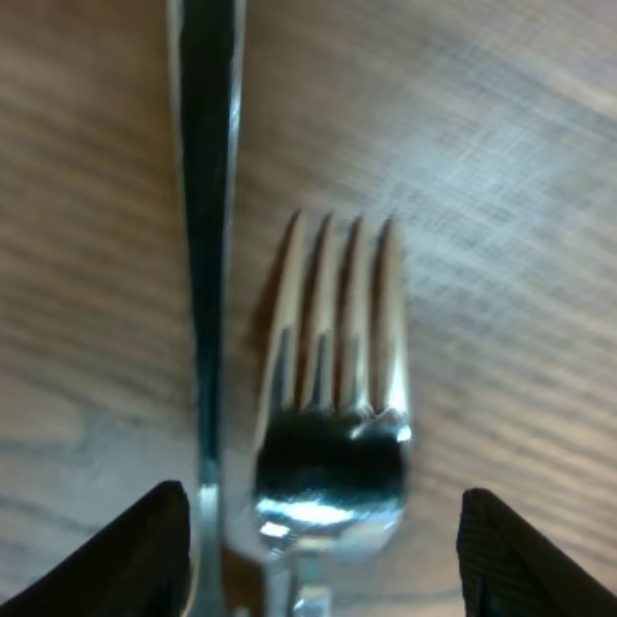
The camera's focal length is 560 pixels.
How far am I from the metal fork seen at (x=335, y=429), measured at the fingertips? Roughly is fine. 17mm
